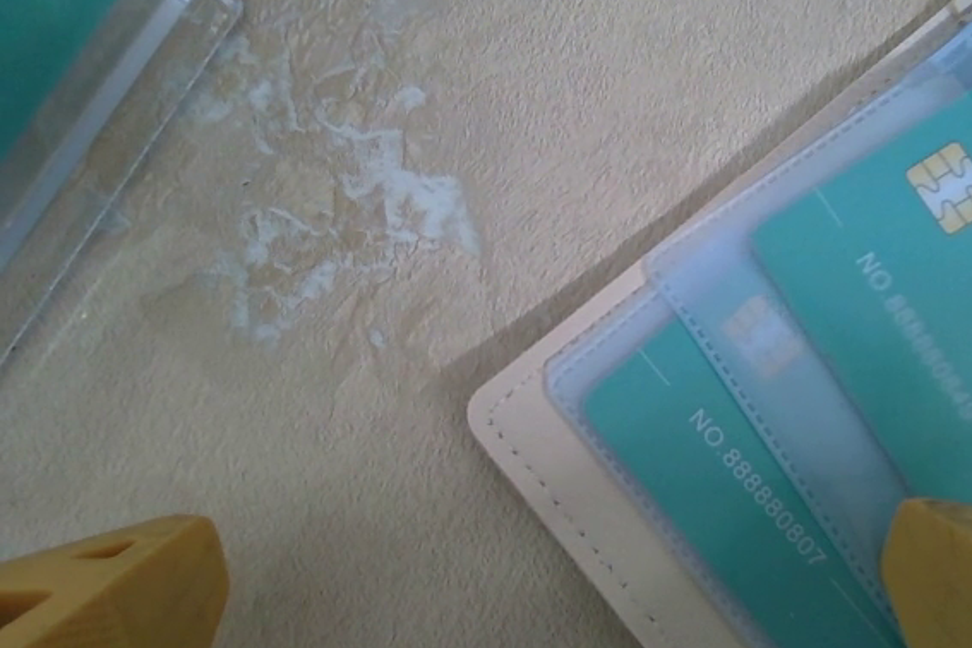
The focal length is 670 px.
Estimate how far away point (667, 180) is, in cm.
10.8
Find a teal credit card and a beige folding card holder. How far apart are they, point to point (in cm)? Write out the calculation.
Teal credit card: pixel (664, 417), depth ≈ 9.8 cm
Beige folding card holder: pixel (576, 498), depth ≈ 10.2 cm
Gap in the image plane ≈ 1.8 cm
Depth gap = 10.2 - 9.8 = 0.4 cm
Straight-line distance = √(gap in the image plane² + depth gap²) = √(1.8² + 0.4²) = 1.8 cm
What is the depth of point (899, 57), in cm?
11.0
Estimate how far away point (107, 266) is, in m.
0.108
